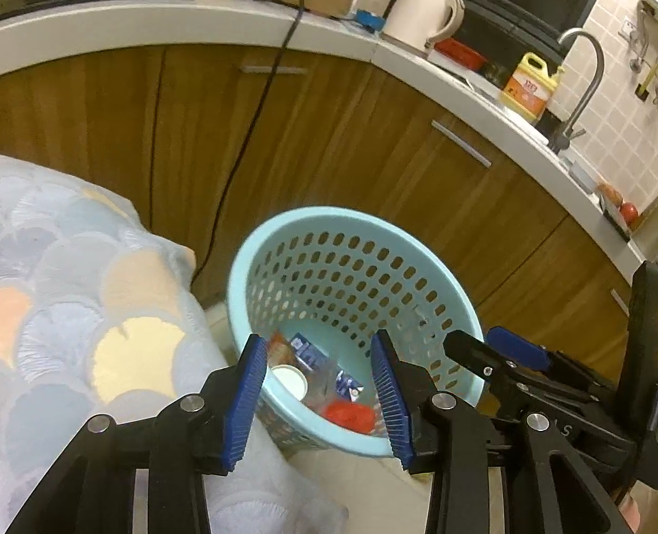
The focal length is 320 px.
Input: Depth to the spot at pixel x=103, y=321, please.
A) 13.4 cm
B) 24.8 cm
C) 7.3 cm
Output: A)
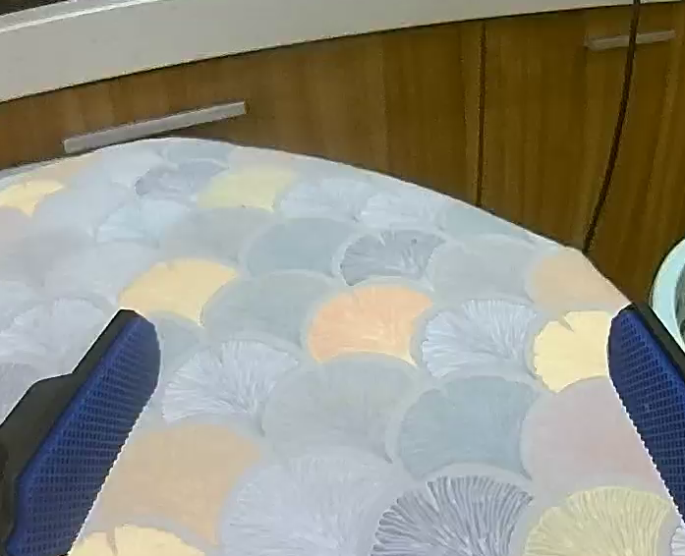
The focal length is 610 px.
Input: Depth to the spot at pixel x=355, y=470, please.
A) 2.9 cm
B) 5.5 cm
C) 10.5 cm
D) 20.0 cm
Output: D)
